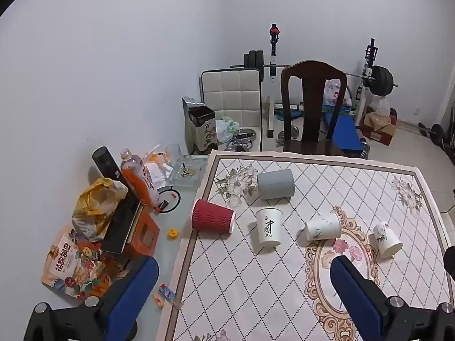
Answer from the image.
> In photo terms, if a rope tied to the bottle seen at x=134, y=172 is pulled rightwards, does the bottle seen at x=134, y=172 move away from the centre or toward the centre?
Toward the centre.
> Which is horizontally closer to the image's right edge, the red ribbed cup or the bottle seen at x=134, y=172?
The red ribbed cup.
